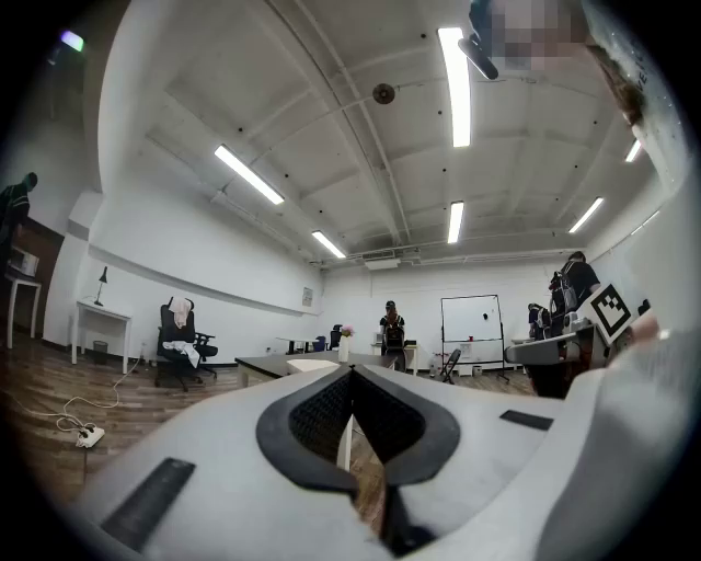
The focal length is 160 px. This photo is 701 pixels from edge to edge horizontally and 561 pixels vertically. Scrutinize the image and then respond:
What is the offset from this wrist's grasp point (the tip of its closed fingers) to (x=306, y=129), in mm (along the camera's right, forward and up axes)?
(-633, 1712, 2194)

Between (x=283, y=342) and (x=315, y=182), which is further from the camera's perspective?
(x=283, y=342)

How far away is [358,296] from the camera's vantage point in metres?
4.977

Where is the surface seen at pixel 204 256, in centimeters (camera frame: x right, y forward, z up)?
(-272.1, 248.7, 44.6)

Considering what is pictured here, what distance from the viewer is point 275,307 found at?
3970mm

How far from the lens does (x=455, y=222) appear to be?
2560 mm

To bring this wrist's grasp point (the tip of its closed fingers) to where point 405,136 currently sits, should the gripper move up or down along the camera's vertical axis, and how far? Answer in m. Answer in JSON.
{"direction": "up", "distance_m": 2.173}

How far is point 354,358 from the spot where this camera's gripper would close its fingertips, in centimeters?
145.6

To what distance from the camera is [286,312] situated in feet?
14.005

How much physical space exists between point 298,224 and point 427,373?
4807mm

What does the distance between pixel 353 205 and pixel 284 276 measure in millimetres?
2522

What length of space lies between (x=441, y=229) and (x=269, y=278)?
4.576m

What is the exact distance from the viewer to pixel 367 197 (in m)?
3.107

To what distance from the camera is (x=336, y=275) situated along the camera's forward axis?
554.1cm

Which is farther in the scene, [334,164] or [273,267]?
[273,267]

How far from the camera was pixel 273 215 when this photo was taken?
3.440 metres

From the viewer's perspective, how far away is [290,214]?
11.265ft

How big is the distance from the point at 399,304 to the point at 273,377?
4070 millimetres

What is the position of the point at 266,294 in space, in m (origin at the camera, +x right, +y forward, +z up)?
(-1.998, 3.712, -0.320)

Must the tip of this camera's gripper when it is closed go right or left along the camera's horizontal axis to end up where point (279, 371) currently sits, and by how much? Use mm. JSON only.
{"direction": "left", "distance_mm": 382}

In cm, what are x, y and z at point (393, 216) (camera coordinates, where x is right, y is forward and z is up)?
(101.1, 365.1, 150.3)

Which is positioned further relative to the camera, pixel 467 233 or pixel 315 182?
pixel 467 233

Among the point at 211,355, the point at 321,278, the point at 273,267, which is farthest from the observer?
the point at 321,278

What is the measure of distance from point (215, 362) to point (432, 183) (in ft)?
17.700

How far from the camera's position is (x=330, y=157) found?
2.288 metres

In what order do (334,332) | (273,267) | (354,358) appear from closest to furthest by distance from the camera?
(354,358) < (273,267) < (334,332)

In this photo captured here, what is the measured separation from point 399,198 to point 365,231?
4.812 feet
